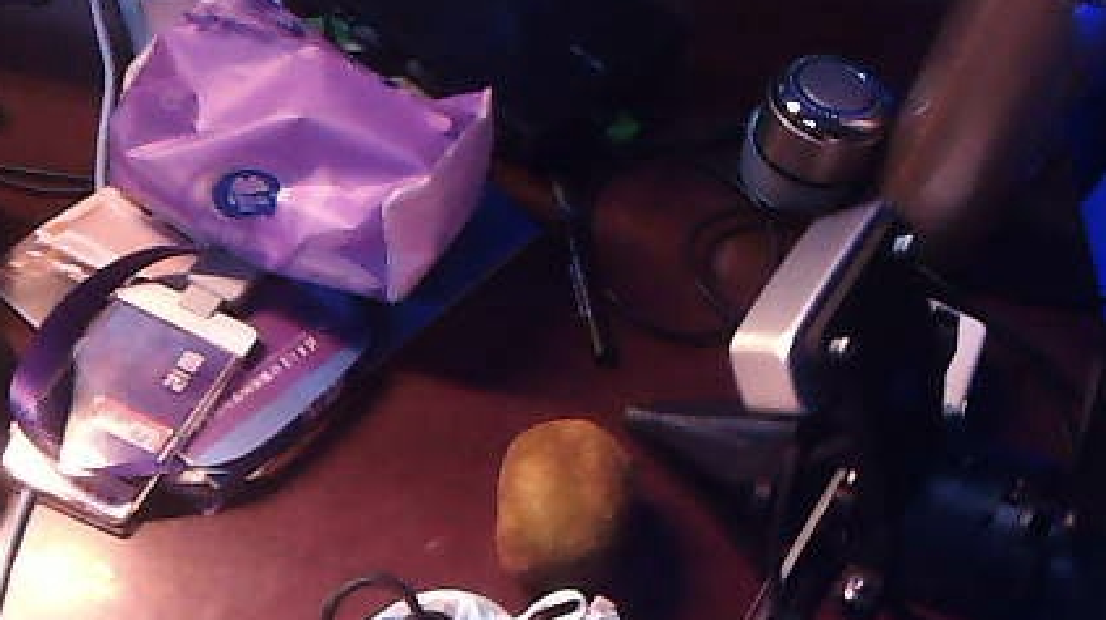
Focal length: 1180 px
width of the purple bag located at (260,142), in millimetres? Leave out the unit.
96

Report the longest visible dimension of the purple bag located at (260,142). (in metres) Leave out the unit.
0.147

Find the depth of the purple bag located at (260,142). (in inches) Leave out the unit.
19.3

